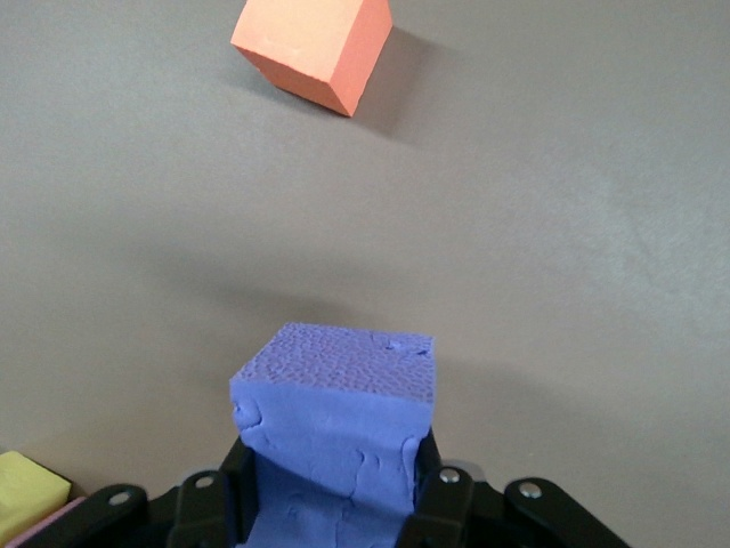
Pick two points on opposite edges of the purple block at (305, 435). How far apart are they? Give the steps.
Actual size ≈ 5.3 cm
Edges: (239, 429), (417, 445)
Size in the image = sqrt((417 - 239)^2 + (445 - 429)^2) = 179 px
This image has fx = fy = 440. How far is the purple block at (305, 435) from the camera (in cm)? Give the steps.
Distance = focal length * actual size / size in the image = 440 * 5.3 / 179 = 13.0 cm
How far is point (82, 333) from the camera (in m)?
0.33
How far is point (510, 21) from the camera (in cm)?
26.0
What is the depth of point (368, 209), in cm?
28.1
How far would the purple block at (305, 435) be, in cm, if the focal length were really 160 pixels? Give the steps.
Distance = focal length * actual size / size in the image = 160 * 5.3 / 179 = 4.7 cm
